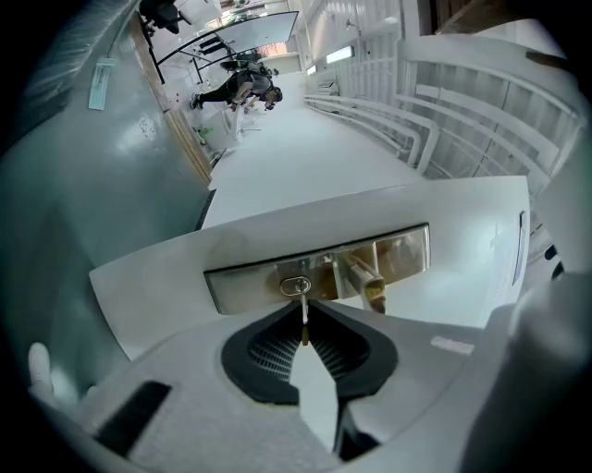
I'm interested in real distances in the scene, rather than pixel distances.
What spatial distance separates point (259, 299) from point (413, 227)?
0.21 m

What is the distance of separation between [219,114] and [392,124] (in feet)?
7.53

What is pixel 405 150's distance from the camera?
1178 millimetres

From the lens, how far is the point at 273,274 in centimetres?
15.0

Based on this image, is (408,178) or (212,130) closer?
(408,178)

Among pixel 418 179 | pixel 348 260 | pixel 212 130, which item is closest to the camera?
pixel 348 260

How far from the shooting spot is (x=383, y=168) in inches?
48.26

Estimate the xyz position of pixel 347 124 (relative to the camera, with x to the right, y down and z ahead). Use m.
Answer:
(0.954, -2.143, 2.199)

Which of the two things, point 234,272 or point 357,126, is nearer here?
point 234,272

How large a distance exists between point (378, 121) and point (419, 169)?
2.933ft

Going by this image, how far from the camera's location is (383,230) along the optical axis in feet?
0.47

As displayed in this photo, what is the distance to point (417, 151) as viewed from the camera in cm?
103.2

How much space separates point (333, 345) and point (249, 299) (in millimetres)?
115

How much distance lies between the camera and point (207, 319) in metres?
0.16

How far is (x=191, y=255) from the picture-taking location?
0.15 metres

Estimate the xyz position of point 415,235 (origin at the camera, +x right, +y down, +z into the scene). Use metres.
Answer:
(0.145, 0.000, 0.142)

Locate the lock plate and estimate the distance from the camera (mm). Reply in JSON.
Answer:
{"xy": [250, 281], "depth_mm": 152}

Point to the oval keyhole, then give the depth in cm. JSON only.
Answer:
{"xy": [296, 285], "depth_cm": 15.1}

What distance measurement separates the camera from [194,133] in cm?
135.9
